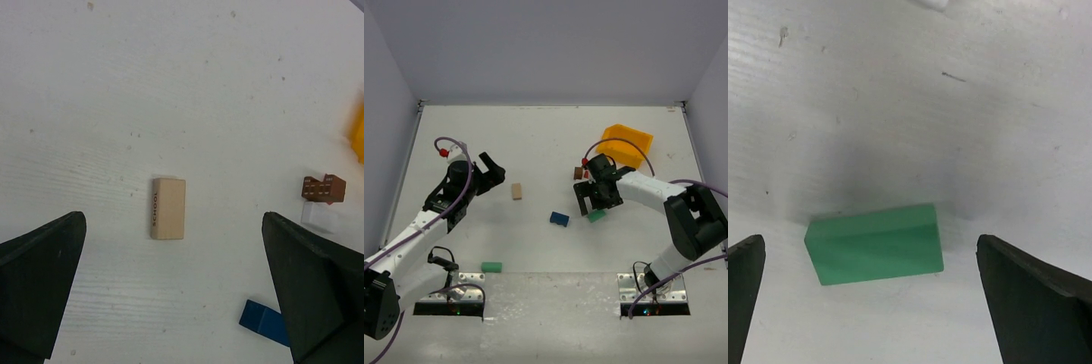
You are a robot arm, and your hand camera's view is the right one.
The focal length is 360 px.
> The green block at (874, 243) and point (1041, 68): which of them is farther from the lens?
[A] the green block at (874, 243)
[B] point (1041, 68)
[A] the green block at (874, 243)
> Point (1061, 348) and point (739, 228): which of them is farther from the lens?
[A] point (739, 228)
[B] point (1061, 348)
[A] point (739, 228)
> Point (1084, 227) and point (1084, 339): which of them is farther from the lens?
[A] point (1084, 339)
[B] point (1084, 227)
[B] point (1084, 227)
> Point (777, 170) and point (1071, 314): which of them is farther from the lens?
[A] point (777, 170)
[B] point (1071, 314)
[A] point (777, 170)
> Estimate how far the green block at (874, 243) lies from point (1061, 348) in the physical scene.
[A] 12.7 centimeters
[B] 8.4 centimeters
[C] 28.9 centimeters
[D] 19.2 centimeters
[B] 8.4 centimeters
